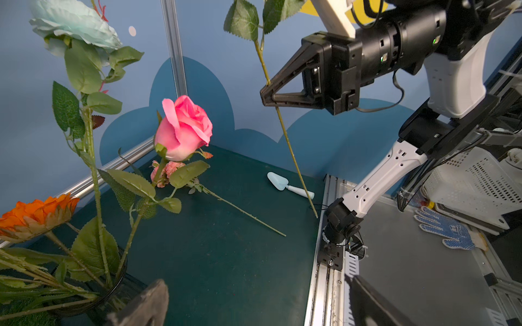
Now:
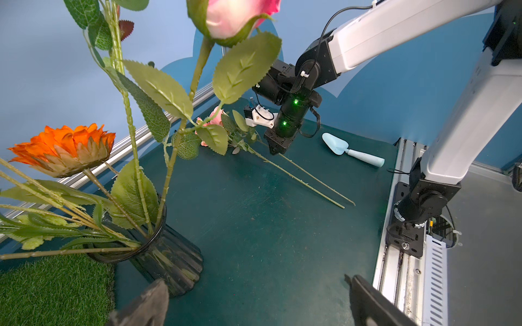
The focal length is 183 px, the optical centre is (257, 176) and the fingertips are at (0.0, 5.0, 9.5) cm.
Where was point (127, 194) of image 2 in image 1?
[87, 249]
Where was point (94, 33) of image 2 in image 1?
[71, 129]
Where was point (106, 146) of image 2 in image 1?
[70, 209]
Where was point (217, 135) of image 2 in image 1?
[173, 203]
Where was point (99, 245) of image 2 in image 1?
[59, 301]
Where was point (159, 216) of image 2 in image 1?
[120, 266]
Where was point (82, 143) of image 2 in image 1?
[51, 212]
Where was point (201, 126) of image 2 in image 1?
[161, 202]
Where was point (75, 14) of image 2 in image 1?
[60, 122]
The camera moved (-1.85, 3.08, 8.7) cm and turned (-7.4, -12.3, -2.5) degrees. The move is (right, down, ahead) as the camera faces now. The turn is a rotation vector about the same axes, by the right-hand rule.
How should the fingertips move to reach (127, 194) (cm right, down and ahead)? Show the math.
Match in image 1: (87, 249)
Lens distortion: small
Corrected for the turn = (87, 249) rotated by (7.4, 12.3, 2.5) degrees = (151, 209)
Disparity in x = 151 − 127 = 24 px
Pixels from centre = 151 − 257 = -106 px
Depth = (focal length × move right − pixels from centre × move ahead) ÷ disparity = (183 × (-1.85) − (-106) × 8.7) ÷ 24 = (-338.55 − (-922.2)) ÷ 24 = 583.65 ÷ 24 = 24.3 cm
Right of the camera ≈ -17.3 cm
Down from the camera ≈ 2.2 cm
Offset = (right, down, depth) − fingertips = (-17.3, 2.2, 24.3) − (0.0, 5.0, 9.5) = (-17.3, -2.8, 14.8) cm
Would the fingertips close on that exact spot? no
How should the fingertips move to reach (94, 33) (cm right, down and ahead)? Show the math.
Match in image 1: (71, 129)
Lens distortion: small, but non-square pixels can throw off triangulation
Estimated depth ≈ 17.1 cm
Right of the camera ≈ -15.2 cm
Down from the camera ≈ -12.6 cm
Offset = (right, down, depth) − fingertips = (-15.2, -12.6, 17.1) − (0.0, 5.0, 9.5) = (-15.2, -17.6, 7.6) cm
Would the fingertips close on that exact spot? no
